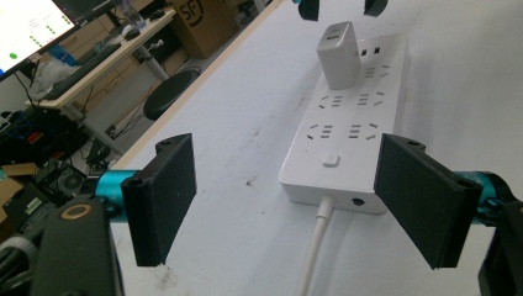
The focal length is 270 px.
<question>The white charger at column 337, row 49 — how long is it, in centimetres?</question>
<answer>6.4</answer>
